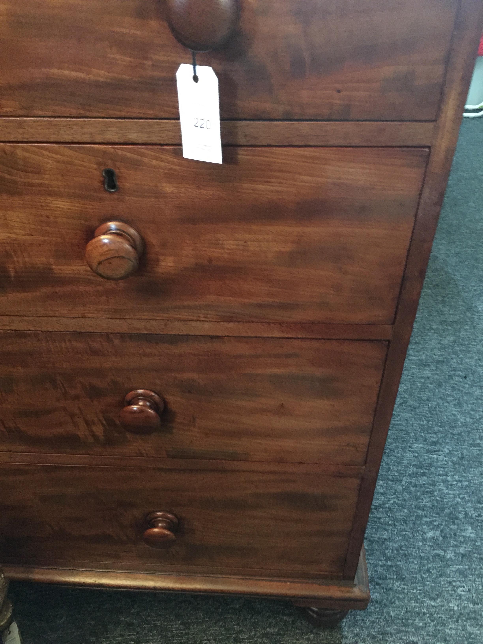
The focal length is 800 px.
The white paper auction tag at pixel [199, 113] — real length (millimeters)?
108
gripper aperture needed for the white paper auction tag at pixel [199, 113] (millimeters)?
45
